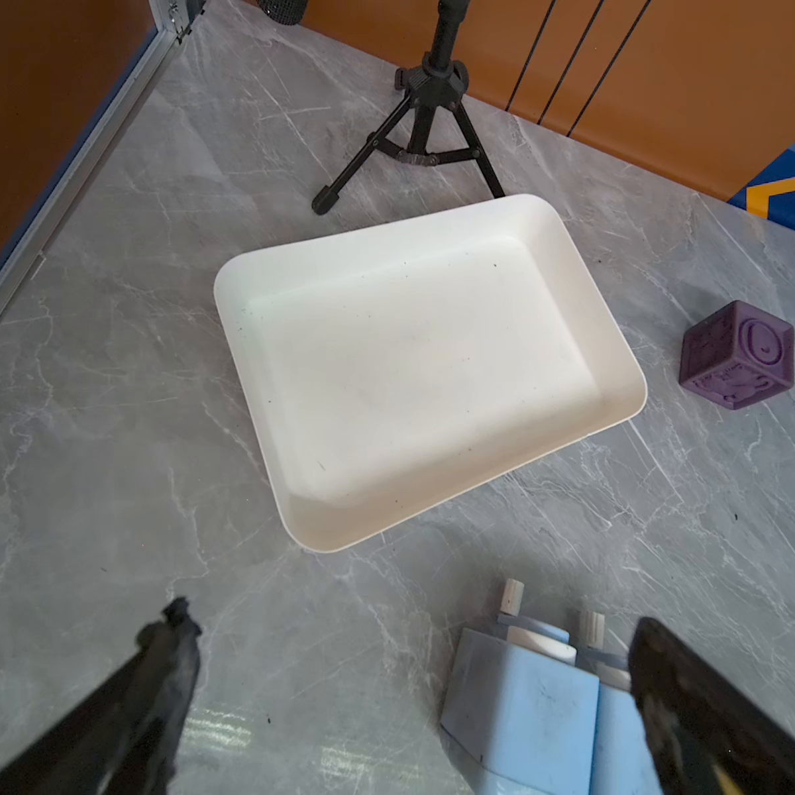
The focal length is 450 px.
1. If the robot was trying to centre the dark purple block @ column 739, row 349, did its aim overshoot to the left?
yes
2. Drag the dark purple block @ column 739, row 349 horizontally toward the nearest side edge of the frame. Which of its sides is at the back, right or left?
left
